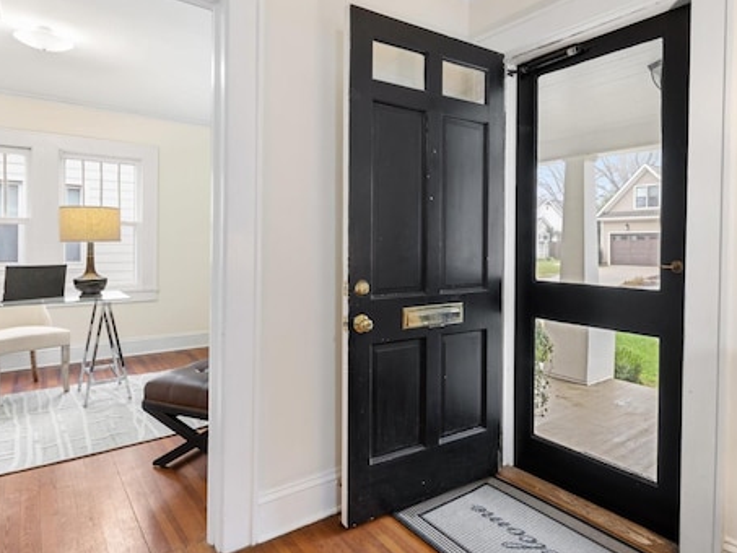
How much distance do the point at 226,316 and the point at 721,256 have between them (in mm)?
1786

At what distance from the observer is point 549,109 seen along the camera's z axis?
89.8 inches

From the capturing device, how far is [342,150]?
2.08m

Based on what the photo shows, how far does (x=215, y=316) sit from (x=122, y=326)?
12.2 ft

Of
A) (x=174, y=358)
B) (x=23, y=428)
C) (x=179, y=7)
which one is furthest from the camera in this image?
(x=174, y=358)

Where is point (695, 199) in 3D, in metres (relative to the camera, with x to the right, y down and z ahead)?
(1.17, -0.28, 1.63)

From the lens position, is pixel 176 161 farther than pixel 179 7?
Yes

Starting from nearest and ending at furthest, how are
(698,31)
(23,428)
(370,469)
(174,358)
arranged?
(698,31)
(370,469)
(23,428)
(174,358)

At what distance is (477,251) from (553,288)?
1.39 feet

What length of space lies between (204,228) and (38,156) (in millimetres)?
1645

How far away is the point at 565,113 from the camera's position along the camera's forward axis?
2.21 m

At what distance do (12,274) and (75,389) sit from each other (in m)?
1.04

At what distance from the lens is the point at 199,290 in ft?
18.2

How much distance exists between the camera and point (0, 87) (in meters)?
4.23

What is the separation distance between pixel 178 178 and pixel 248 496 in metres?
4.20

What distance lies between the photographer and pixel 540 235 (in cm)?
236

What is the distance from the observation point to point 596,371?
2215mm

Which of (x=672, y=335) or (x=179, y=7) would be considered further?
(x=179, y=7)

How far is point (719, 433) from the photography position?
162cm

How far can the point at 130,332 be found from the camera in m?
5.14

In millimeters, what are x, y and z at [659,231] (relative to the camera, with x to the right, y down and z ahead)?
(1193, -186, 1877)

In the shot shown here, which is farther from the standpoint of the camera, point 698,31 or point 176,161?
point 176,161

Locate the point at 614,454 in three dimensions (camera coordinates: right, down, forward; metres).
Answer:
(1.10, 0.79, 2.14)
